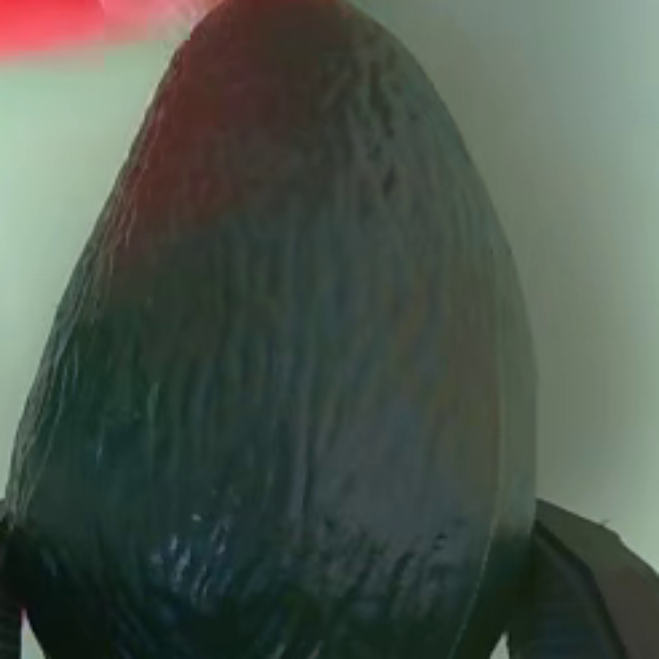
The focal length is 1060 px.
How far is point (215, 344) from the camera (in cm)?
9.6
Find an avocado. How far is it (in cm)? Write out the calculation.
Pixel: (271, 494)
Opposite edges: (55, 326), (533, 485)
Size in the image = sqrt((533 - 55)^2 + (485 - 326)^2) = 504 px
Physical size ≈ 5.0 cm
Depth = focal length * physical size / size in the image = 1060 * 5.0 / 504 = 10.5 cm
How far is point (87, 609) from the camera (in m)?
0.107
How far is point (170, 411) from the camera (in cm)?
9.8
